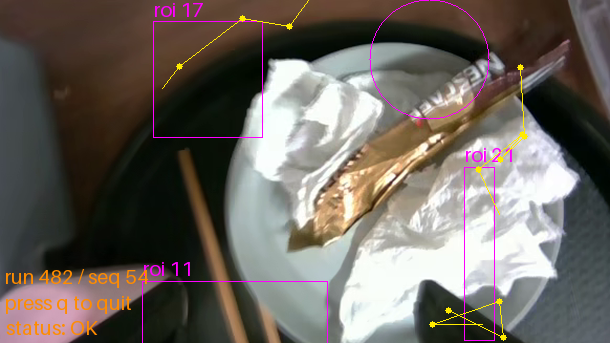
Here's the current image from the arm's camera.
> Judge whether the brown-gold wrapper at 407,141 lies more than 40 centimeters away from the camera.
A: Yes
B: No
B: No
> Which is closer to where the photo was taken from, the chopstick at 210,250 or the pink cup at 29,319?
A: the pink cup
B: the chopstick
A: the pink cup
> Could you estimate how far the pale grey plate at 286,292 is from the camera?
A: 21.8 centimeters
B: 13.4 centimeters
A: 21.8 centimeters
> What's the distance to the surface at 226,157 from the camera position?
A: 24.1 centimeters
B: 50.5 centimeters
A: 24.1 centimeters
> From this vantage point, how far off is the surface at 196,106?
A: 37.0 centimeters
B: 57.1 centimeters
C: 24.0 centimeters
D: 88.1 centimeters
C: 24.0 centimeters
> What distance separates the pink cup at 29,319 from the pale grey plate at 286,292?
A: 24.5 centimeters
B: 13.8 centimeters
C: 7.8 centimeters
B: 13.8 centimeters
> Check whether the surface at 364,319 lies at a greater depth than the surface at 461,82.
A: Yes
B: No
A: Yes
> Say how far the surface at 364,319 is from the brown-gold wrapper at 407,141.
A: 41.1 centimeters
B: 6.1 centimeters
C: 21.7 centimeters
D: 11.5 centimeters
D: 11.5 centimeters
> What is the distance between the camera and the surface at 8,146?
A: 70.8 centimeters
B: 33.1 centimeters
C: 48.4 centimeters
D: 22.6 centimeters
D: 22.6 centimeters
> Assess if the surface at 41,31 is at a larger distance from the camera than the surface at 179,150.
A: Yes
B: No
A: Yes
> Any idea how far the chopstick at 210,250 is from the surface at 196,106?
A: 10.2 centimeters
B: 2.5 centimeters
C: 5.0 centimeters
A: 10.2 centimeters
